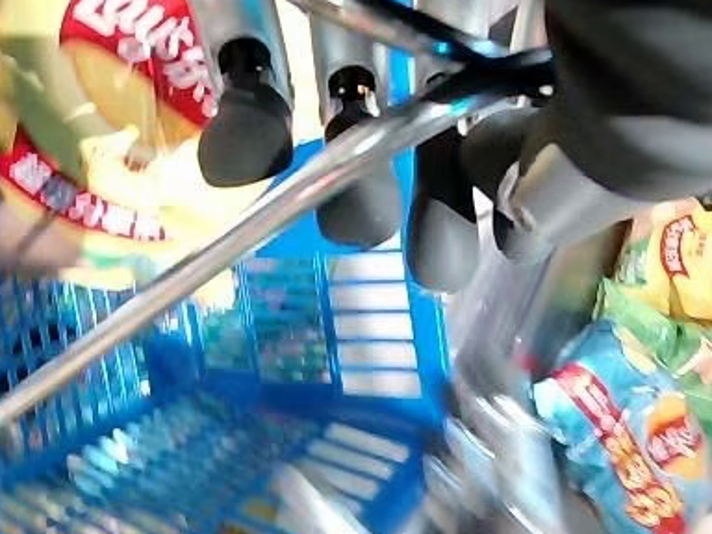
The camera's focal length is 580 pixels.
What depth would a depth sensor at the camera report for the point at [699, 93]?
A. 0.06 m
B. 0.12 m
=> A
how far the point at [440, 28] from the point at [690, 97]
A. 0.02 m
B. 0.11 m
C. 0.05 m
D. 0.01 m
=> C
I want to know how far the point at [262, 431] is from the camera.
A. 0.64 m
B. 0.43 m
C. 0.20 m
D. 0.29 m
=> B
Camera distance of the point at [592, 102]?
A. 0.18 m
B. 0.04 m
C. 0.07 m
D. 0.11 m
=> C
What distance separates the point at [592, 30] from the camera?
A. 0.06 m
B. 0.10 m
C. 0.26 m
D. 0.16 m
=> A
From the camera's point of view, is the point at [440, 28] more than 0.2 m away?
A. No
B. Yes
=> A
